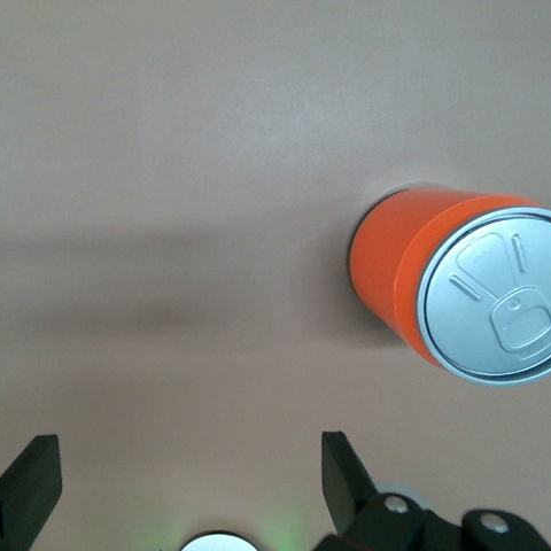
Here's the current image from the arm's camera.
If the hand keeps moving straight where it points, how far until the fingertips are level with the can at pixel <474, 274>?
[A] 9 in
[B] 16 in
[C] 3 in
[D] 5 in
[A]

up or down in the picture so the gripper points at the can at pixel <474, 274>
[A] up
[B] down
[A]

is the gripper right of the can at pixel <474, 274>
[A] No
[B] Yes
[A]

